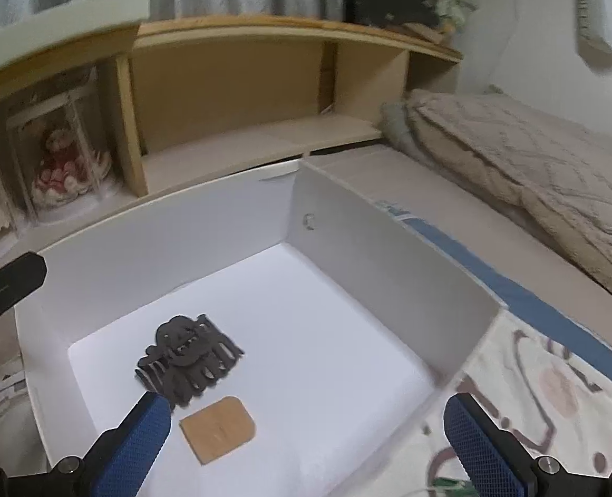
[INFO] measured depth of the surface at (389, 493): 19.7 cm
[INFO] distance from camera to the surface at (177, 438): 21.6 cm
[INFO] the surface at (496, 468) depth from viewpoint: 6.0 cm
[INFO] estimated depth of the surface at (424, 225): 52.9 cm
[INFO] depth at the surface at (574, 419): 22.4 cm
